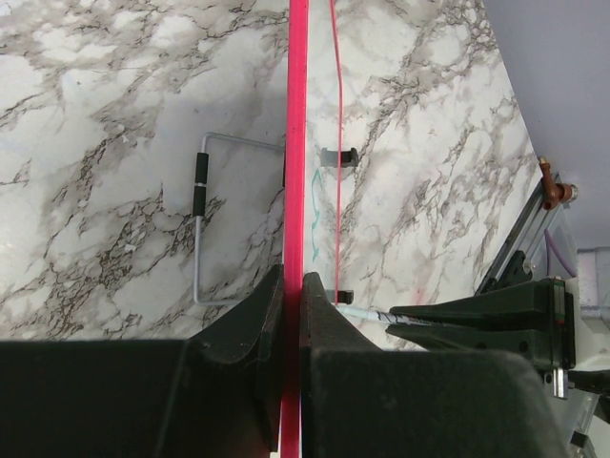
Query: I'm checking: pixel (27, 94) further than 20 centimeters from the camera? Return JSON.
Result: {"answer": true}
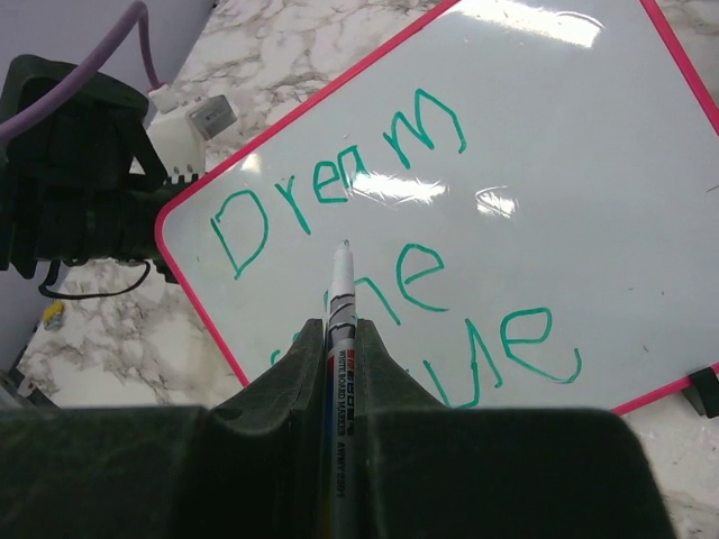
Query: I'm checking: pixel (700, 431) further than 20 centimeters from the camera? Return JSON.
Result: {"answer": true}
